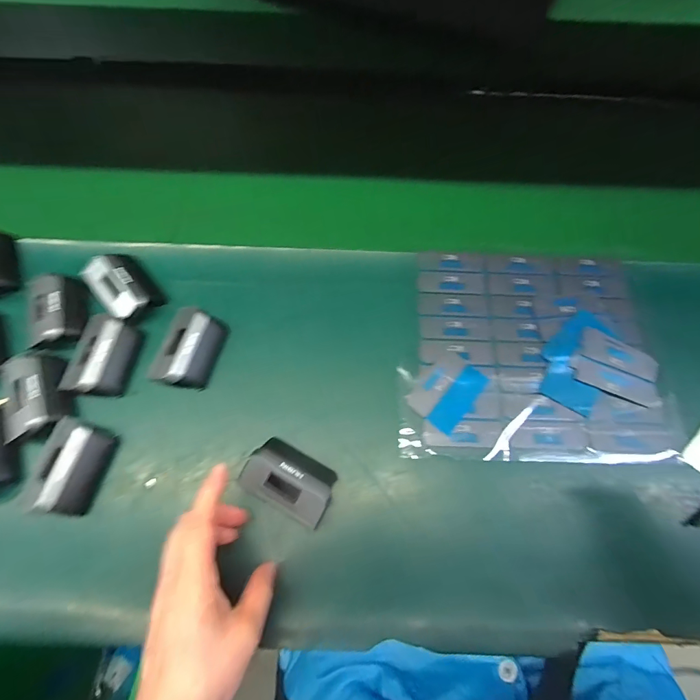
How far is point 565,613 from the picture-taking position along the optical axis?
0.994 feet

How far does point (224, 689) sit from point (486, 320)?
355 millimetres

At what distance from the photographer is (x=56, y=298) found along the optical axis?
1.209ft

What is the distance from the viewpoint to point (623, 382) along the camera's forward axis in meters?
0.369

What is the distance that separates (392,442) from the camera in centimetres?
34.8

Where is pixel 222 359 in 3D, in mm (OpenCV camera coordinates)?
(-124, 9, 377)

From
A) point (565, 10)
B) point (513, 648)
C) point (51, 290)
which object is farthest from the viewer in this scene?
point (565, 10)

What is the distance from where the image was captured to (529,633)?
0.294 metres

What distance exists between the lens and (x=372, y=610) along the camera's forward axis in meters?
0.298

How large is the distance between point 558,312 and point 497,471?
175 mm

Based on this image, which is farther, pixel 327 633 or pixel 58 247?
pixel 58 247

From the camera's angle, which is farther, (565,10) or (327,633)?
(565,10)

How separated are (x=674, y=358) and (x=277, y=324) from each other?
0.397 meters

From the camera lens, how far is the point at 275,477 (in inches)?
12.26

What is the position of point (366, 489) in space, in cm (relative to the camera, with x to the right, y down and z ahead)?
(1.4, 12.0, 33.4)

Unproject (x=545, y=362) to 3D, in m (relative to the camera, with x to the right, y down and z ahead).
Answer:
(0.192, 0.012, 0.381)

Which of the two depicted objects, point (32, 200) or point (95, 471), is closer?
point (95, 471)

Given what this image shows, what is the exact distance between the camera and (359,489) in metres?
0.333

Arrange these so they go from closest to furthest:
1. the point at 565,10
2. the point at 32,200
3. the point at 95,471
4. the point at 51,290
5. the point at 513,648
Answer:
the point at 513,648
the point at 95,471
the point at 51,290
the point at 32,200
the point at 565,10

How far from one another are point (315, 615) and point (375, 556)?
6.2cm

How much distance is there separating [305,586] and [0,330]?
0.371 metres

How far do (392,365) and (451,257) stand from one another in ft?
0.473

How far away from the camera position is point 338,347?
1.240 feet
